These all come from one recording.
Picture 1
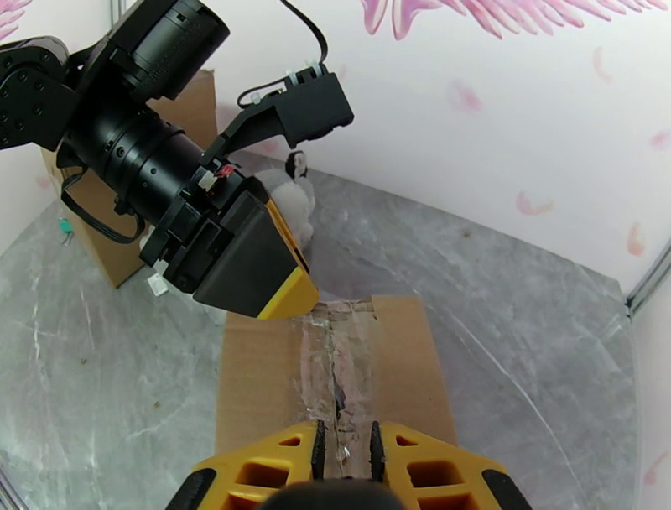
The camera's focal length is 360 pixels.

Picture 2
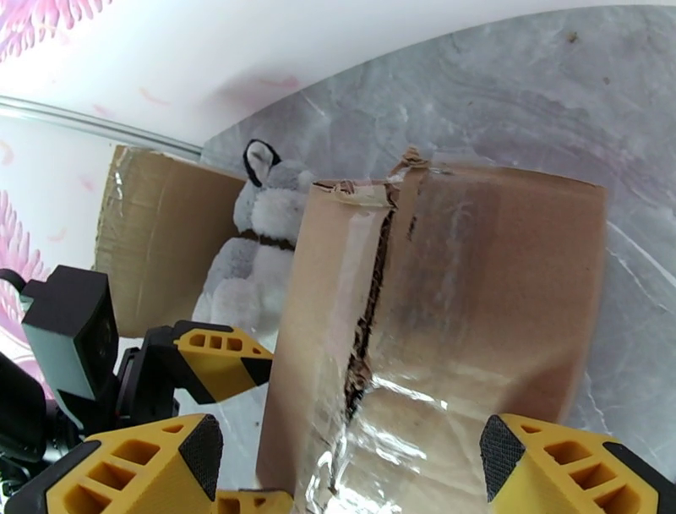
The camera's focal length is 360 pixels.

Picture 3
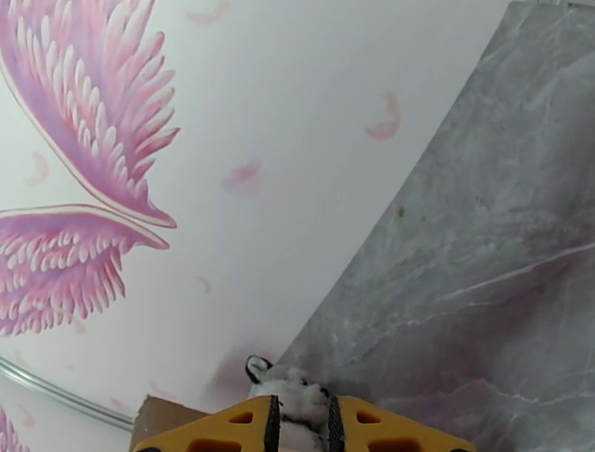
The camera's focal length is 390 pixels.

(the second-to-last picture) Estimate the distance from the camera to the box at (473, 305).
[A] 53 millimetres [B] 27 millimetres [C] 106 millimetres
[C] 106 millimetres
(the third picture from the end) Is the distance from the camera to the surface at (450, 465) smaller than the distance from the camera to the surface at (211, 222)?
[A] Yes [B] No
[A] Yes
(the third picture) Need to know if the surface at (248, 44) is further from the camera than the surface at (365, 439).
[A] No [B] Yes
[B] Yes
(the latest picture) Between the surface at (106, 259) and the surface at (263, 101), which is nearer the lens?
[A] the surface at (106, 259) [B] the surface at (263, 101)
[B] the surface at (263, 101)
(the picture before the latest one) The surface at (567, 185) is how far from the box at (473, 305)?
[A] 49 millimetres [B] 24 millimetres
[A] 49 millimetres
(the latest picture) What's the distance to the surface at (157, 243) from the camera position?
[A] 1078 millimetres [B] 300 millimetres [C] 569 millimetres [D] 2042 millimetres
[C] 569 millimetres
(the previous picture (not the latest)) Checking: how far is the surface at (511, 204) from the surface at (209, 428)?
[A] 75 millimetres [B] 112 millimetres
[B] 112 millimetres
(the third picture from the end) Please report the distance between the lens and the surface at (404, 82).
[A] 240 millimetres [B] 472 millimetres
[B] 472 millimetres
